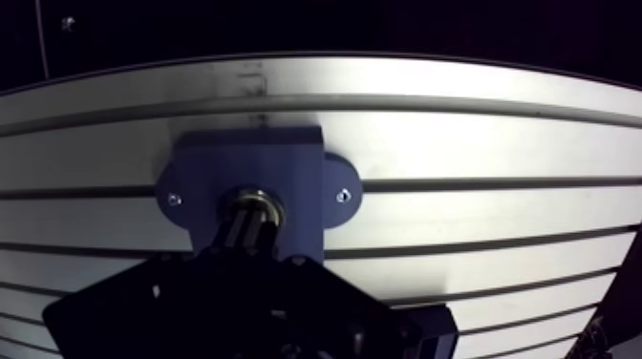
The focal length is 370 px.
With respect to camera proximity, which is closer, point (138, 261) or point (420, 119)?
point (420, 119)

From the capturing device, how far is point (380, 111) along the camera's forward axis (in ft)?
0.62

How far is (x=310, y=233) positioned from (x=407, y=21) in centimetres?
12.3

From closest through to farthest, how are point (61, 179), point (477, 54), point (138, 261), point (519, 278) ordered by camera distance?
point (477, 54) < point (61, 179) < point (138, 261) < point (519, 278)

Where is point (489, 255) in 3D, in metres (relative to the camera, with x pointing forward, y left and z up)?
(0.243, -0.126, -0.048)

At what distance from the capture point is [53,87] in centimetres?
17.1

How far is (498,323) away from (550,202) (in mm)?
126

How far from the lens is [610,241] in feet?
0.81

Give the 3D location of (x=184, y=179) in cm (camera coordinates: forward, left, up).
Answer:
(17.8, 6.7, 0.5)

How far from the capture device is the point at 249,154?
0.17m

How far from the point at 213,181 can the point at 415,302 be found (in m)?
0.18

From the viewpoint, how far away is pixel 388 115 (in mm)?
191

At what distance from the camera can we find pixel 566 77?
18.0 centimetres

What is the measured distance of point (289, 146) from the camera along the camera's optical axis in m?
0.17

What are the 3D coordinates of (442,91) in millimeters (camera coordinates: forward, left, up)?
(185, -68, 53)

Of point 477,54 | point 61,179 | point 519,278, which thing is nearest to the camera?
point 477,54

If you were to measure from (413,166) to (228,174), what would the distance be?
4.05 inches

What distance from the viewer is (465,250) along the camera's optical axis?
24.1cm

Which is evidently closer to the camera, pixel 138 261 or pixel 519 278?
pixel 138 261

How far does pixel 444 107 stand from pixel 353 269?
0.12m

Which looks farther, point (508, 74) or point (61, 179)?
point (61, 179)

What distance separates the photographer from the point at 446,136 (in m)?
0.20

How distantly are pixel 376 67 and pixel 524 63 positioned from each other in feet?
0.30
